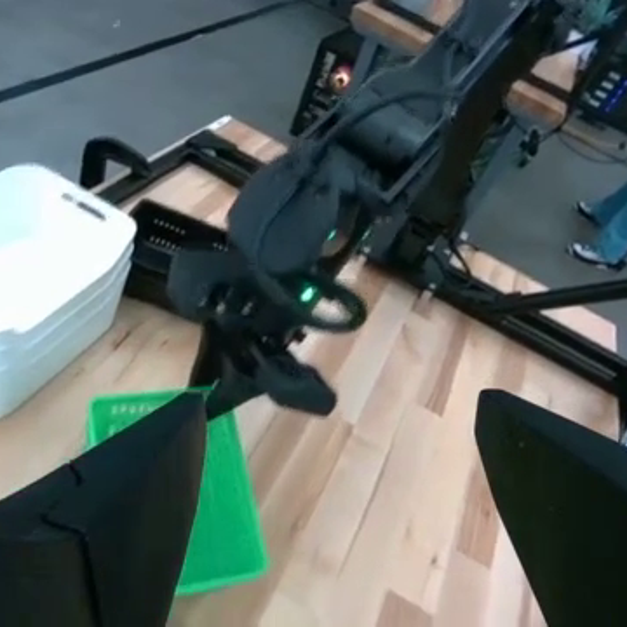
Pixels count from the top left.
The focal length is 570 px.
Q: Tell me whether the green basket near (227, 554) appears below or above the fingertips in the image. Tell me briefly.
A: The green basket near (227, 554) appears below the fingertips in the image.
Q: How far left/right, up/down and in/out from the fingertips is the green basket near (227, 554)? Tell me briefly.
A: 2.3 inches left, 10.0 inches down and 9.4 inches forward in the hand's frame.
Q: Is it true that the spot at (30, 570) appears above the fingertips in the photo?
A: No.
